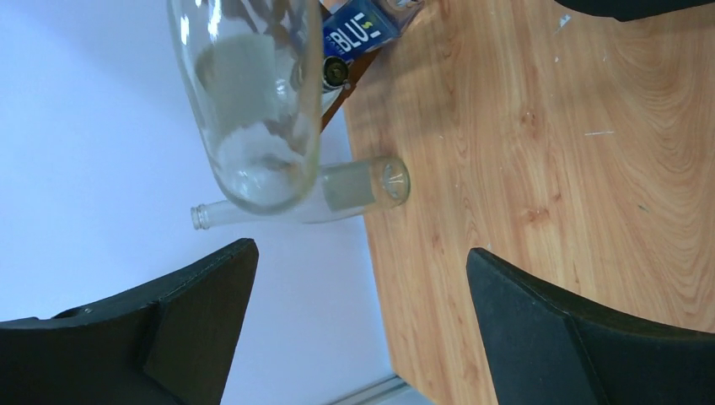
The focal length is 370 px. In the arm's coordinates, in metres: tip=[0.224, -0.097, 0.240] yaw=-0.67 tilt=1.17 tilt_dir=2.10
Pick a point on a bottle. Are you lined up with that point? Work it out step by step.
Bottle: at (363, 186)
Where the gripper would land, going straight down: (690, 165)
Gap right in the image: about -0.320 m
Gap up in the image: about -0.149 m
Image right, in the arm's axes = (cos(yaw), sin(yaw)) = (cos(-0.67), sin(-0.67)) = (0.784, -0.621)
Image up, in the arm's axes = (-sin(yaw), cos(yaw)) = (0.621, 0.784)
Move = gap right * image right + gap up * image up = -0.320 * (0.784, -0.621) + (-0.149) * (0.621, 0.784) = (-0.343, 0.082) m
Goal = tip + move = (0.224, -0.097) + (-0.343, 0.082) = (-0.119, -0.015) m
Length of the move = sqrt((-0.343)^2 + 0.082^2) = 0.353 m
Lined up (within 0.02 m)? 0.353 >= 0.02, so no
